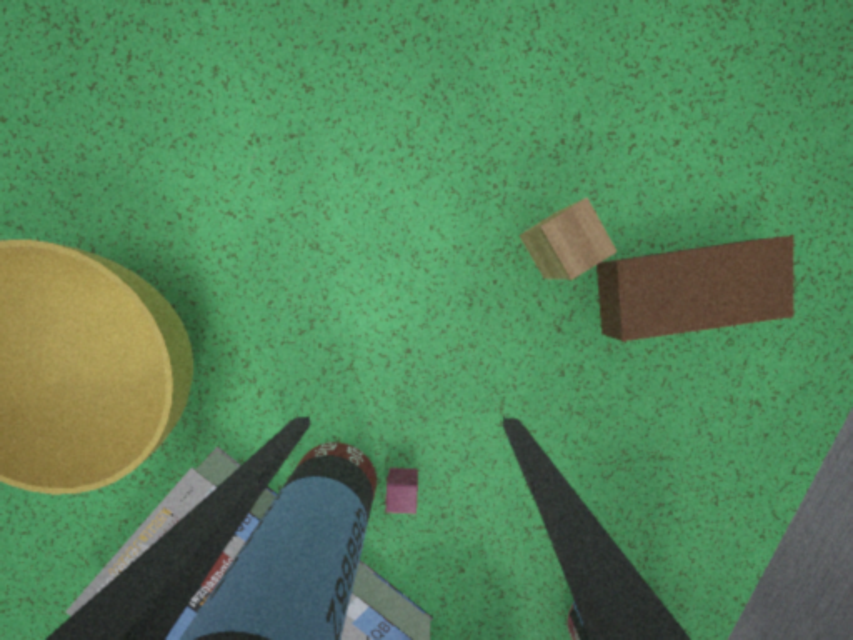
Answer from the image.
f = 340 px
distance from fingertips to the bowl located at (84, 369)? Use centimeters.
21.8 centimeters, roughly.

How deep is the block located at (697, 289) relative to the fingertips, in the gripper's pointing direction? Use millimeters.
It's 61 millimeters.

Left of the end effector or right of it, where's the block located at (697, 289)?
Hmm, right.

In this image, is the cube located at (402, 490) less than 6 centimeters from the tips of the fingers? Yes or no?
no

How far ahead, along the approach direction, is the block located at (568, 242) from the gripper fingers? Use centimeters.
4.5 centimeters along the approach axis.

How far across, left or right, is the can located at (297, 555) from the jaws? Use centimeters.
Something like 4.2 centimeters left.

